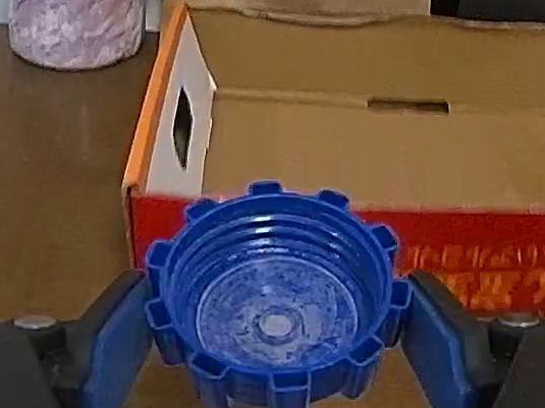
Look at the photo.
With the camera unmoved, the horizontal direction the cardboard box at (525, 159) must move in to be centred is left.
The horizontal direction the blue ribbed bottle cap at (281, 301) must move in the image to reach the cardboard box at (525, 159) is right.
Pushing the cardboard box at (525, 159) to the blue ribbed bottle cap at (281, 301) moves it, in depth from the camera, closer
